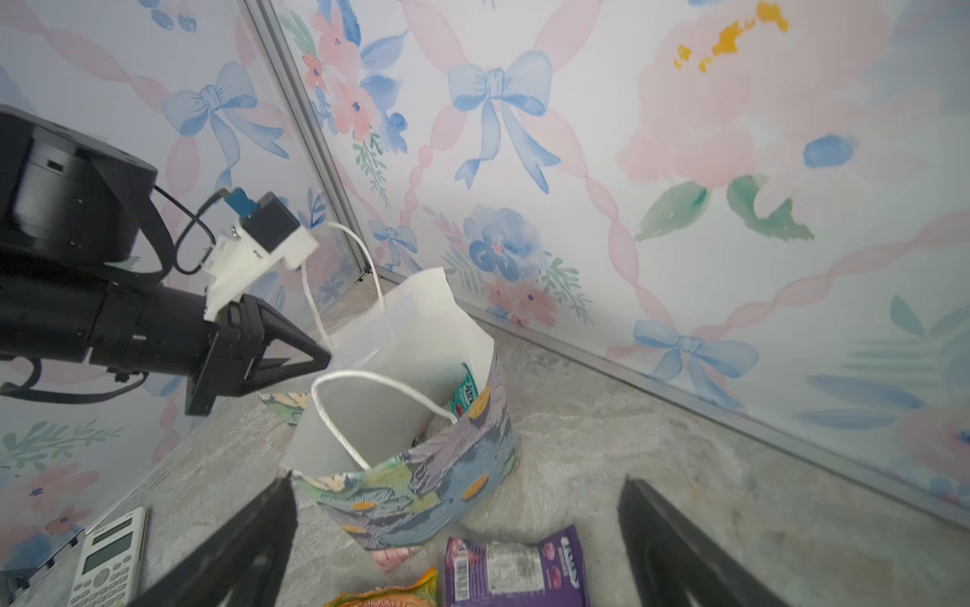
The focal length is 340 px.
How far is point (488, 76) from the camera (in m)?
0.41
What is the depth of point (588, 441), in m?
0.48
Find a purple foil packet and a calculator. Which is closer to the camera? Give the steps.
Purple foil packet: at (496, 574), depth ≈ 36.6 cm
Calculator: at (106, 576), depth ≈ 44.3 cm
Depths: 36.6 < 44.3
Answer: purple foil packet
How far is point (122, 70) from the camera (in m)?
0.45
